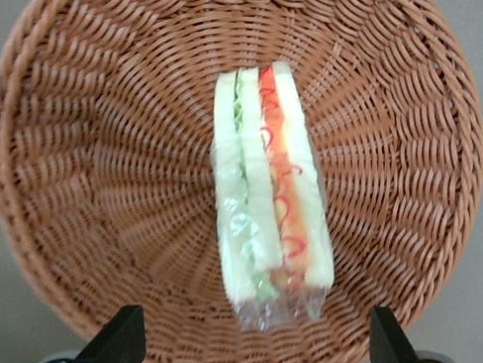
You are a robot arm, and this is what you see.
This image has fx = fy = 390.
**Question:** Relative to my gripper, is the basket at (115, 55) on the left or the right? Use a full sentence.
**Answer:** Relative to the gripper, the basket is on the left.

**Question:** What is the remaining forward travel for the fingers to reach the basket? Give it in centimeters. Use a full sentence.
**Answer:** The gripper's remaining advance to be level with the basket is 10.8cm.

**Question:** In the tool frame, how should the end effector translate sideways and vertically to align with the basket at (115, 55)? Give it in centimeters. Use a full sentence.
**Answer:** In gripper coordinates, pointing the fingers straight at the basket at (115, 55) calls for a shift of 10.0cm left and 12.4cm up.

